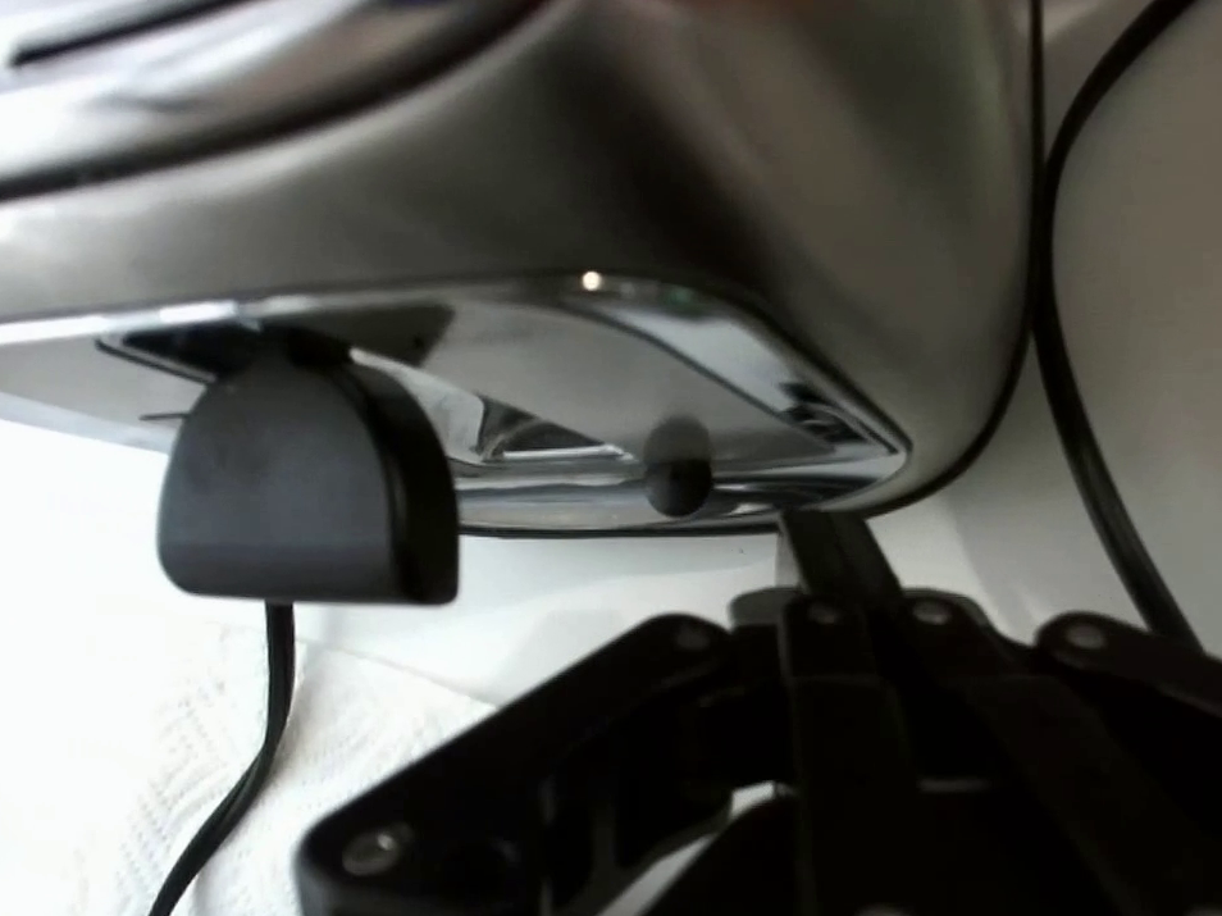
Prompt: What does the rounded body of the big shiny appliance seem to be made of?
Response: It seems to be made of brushed metal, probably stainless steel.

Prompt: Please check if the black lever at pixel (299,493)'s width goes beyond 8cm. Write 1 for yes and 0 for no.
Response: 0

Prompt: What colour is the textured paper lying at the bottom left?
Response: White or off-white

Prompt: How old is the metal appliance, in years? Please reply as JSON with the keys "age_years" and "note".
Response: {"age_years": null, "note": "The appliance's age can't be told from the photo."}

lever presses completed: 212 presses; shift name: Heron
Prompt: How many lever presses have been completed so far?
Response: So far, 212 presses have been completed.

